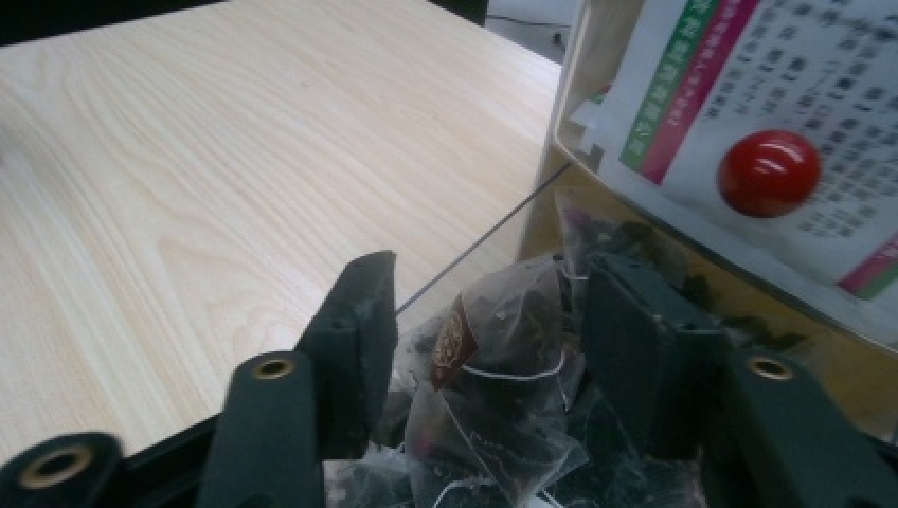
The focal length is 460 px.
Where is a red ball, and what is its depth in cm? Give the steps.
Location: (767, 172)
Opposite edges: (769, 132), (769, 216)
Size in pixels = 216 − 132 = 84 px
Physical size ≈ 1.6 cm
Depth = focal length × physical size / size in pixels = 460 × 1.6 / 84 = 8.8 cm
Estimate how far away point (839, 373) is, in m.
0.141
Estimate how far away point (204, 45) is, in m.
0.388
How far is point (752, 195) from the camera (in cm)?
9.0
